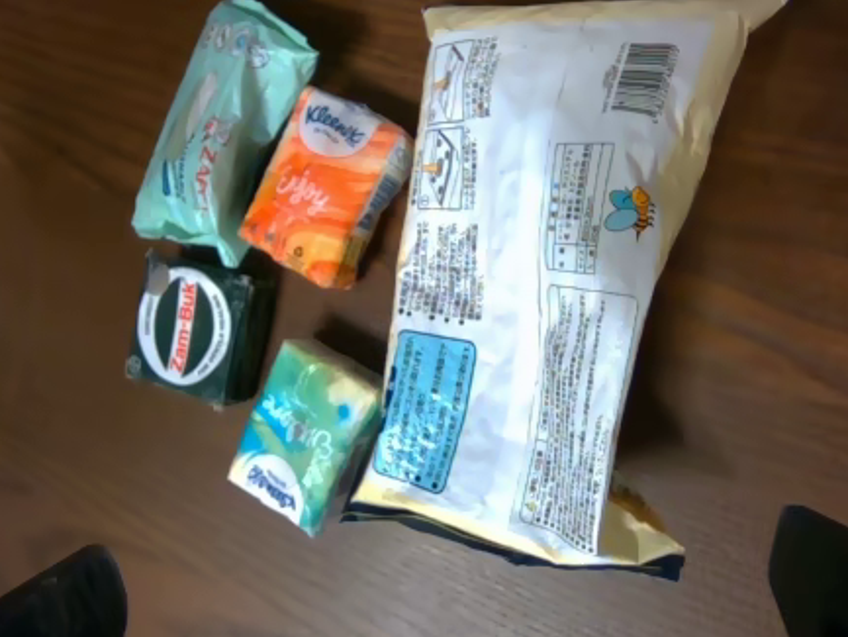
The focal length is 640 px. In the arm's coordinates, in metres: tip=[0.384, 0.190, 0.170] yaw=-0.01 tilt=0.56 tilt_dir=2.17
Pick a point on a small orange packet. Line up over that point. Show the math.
Small orange packet: pixel (339, 167)
Going straight down, the gripper lands at: (557, 459)
Offset right in the image ≈ -0.091 m
Offset up in the image ≈ 0.113 m
Image right, in the arm's axes = (cos(yaw), sin(yaw)) = (cos(-0.01), sin(-0.01)) = (1.000, -0.010)
Image up, in the arm's axes = (-sin(yaw), cos(yaw)) = (0.010, 1.000)
Move = offset right * image right + offset up * image up = -0.091 * (1.000, -0.010) + 0.113 * (0.010, 1.000) = (-0.090, 0.114) m
Goal = tip + move = (0.384, 0.190) + (-0.090, 0.114) = (0.294, 0.304) m
Distance to move = sqrt((-0.090)^2 + 0.114^2) = 0.145 m
Lined up to begin with (within 0.02 m)? 0.145 >= 0.02, so no
